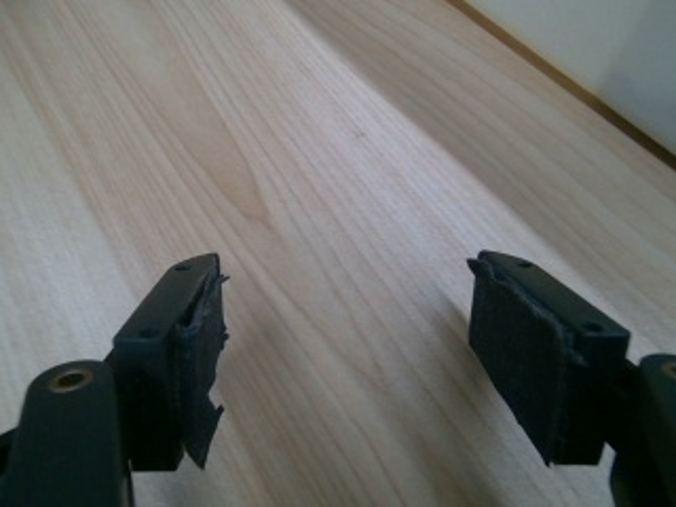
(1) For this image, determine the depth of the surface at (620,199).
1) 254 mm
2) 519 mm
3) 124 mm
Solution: 3
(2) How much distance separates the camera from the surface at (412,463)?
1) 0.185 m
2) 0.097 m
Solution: 2
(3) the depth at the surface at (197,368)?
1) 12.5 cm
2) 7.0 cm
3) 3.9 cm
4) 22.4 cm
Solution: 2
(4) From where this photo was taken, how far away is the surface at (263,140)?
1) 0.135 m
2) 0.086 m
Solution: 1
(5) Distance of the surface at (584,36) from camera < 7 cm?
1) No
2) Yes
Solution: 1
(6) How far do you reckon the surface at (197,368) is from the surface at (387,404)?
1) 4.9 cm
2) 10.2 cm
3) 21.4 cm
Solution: 1
